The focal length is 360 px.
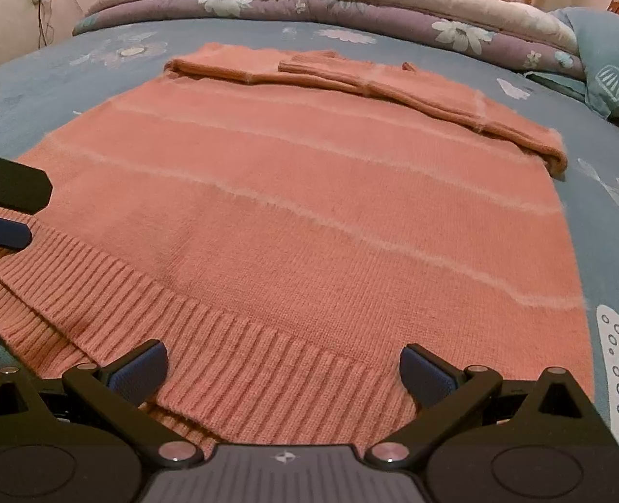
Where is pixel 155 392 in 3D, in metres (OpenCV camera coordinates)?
(-0.061, 0.056, 0.127)

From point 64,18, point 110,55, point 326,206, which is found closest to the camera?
point 326,206

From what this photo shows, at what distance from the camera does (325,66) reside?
440mm

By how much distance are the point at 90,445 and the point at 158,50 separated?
729 mm

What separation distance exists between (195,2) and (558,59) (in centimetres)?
110.6

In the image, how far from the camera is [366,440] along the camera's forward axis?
12.0 cm

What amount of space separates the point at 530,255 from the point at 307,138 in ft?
0.626

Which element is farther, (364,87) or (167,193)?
(364,87)

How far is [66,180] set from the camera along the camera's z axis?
0.759 feet

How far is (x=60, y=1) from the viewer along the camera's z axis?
3.984 ft

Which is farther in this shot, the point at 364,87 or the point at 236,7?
the point at 236,7

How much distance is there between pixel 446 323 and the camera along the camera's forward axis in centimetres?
16.2

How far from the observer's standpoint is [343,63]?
1.484ft

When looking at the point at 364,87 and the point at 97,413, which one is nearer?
the point at 97,413

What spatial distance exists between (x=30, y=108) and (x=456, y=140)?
54.8 cm

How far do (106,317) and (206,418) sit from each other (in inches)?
2.86

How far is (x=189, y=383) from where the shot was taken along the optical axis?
13.2 centimetres

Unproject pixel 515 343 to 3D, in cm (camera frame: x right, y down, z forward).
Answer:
(10.3, 4.4, 15.4)

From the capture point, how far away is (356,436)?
122 mm

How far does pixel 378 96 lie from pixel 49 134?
14.35 inches

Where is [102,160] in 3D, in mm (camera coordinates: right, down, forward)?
(-167, -76, 251)

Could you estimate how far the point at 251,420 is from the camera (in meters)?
0.124

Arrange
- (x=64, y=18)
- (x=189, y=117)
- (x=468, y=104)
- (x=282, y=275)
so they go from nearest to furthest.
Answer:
(x=282, y=275), (x=189, y=117), (x=468, y=104), (x=64, y=18)
